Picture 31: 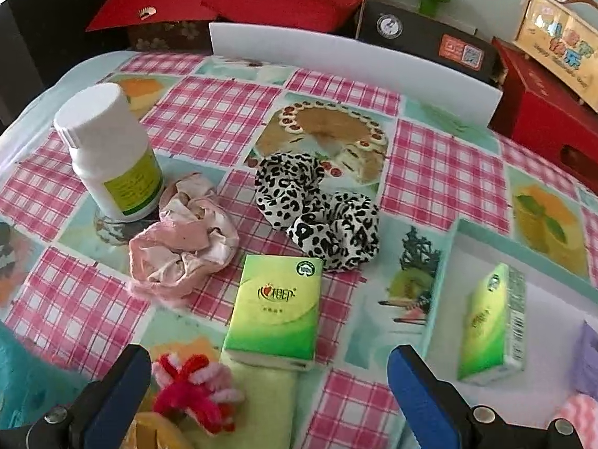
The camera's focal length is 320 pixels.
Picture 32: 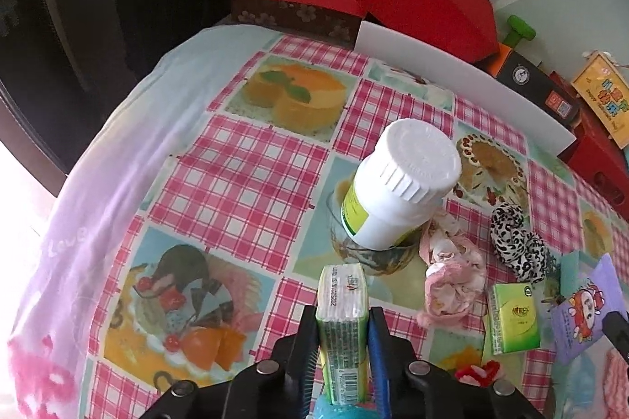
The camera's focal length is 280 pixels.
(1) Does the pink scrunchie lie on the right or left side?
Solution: Right
